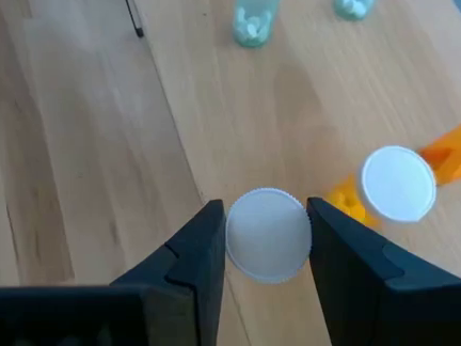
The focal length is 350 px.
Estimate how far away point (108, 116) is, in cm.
34.3
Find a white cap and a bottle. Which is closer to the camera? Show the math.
White cap: pixel (267, 223), depth ~ 9.8 cm
Bottle: pixel (253, 37), depth ~ 19.6 cm
Comparison: 9.8 < 19.6
Closer to the camera: white cap
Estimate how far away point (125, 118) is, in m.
0.344
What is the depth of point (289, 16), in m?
0.218
